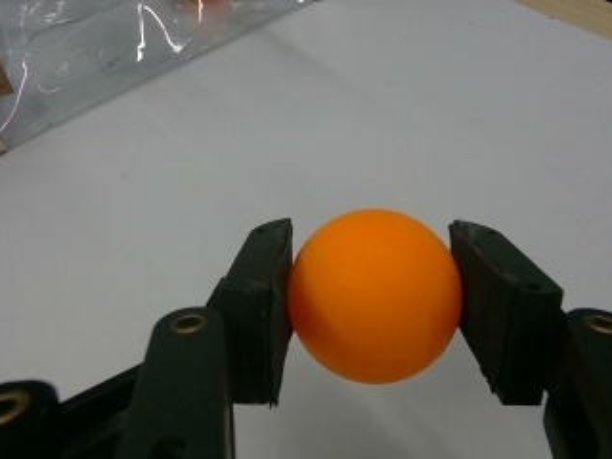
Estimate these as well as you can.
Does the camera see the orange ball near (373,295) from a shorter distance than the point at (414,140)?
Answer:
Yep.
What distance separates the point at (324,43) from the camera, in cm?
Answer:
Around 28.4 centimeters.
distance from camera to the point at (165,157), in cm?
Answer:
Around 22.8 centimeters.
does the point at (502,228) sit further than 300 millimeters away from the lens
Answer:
Nope.
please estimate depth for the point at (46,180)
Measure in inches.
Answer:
Around 8.8 inches.
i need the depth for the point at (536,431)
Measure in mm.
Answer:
Around 136 millimeters.
